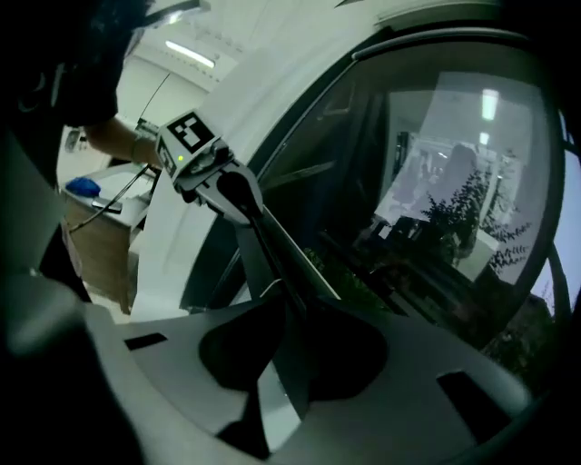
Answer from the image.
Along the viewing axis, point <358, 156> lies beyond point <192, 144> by 0.366 m.
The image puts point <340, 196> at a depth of 0.577 m.
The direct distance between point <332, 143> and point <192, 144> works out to 0.462 m.
